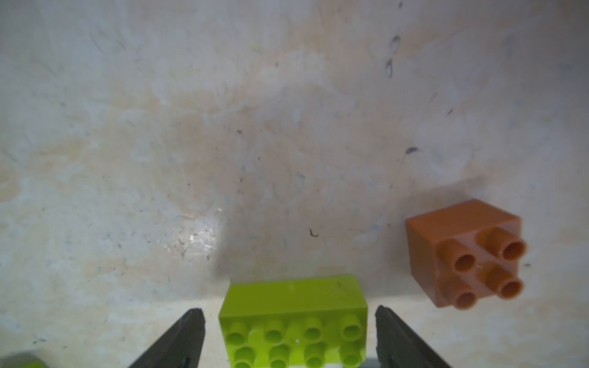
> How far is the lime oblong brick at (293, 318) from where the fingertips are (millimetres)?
9 millimetres
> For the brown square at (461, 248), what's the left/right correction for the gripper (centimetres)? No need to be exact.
right by 6 centimetres
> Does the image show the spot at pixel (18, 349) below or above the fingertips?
below
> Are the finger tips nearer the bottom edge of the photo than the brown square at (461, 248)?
yes
